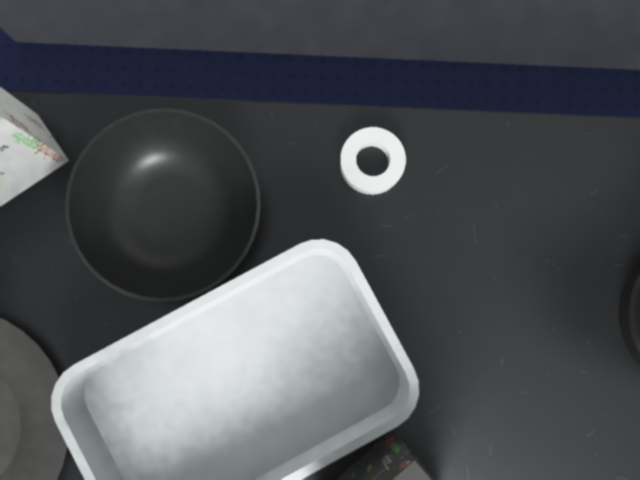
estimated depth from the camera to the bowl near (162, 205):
83.2cm.
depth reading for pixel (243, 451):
81.6cm.
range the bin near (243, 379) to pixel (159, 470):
11.1cm.
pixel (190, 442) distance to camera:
81.6cm.
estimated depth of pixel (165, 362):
82.1cm.
